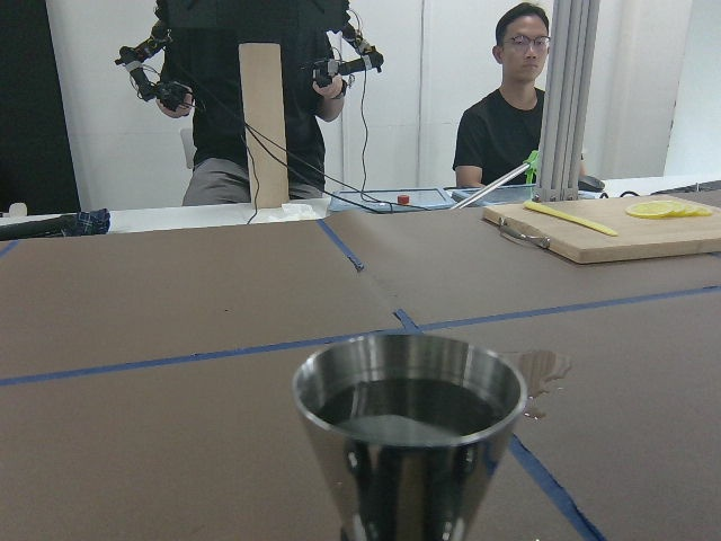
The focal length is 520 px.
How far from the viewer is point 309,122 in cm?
168.6

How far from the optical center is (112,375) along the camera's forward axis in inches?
14.13

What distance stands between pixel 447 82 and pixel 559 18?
2065 mm

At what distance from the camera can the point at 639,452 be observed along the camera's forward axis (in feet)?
0.906

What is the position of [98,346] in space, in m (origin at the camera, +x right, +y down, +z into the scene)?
(-0.202, 0.056, 0.402)

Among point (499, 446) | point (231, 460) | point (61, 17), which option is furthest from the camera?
point (61, 17)

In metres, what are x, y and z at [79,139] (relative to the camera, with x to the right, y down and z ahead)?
(-1.256, -0.598, 2.329)

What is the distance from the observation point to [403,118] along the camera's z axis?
8.947ft

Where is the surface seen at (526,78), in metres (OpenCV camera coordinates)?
(0.587, -0.693, 1.860)

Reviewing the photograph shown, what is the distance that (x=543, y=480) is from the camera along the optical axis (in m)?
0.258

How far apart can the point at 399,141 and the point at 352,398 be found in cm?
267.6

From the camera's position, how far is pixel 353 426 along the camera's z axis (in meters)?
0.194

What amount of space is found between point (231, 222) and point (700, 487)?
43.06 inches

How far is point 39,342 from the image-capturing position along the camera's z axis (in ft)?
1.342

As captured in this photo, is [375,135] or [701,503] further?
[375,135]

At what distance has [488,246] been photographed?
25.44 inches

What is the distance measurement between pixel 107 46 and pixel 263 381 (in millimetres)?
2400

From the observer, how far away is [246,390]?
340 millimetres

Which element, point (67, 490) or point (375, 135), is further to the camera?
point (375, 135)

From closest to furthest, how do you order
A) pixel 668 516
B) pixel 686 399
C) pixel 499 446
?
pixel 499 446, pixel 668 516, pixel 686 399

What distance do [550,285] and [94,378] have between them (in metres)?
0.403

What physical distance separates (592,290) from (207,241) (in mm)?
459

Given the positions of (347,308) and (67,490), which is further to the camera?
(347,308)
